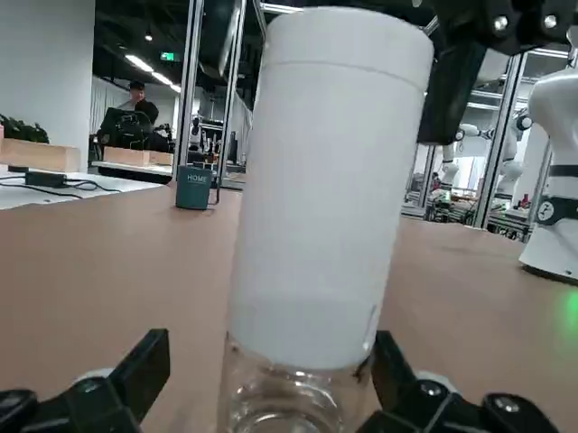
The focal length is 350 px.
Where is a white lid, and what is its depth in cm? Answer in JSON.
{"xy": [348, 36], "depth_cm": 10.4}
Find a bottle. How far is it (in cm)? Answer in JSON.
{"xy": [346, 68], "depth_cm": 10.5}
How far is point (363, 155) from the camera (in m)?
0.111
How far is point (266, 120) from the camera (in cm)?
11.8
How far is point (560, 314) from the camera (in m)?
0.439
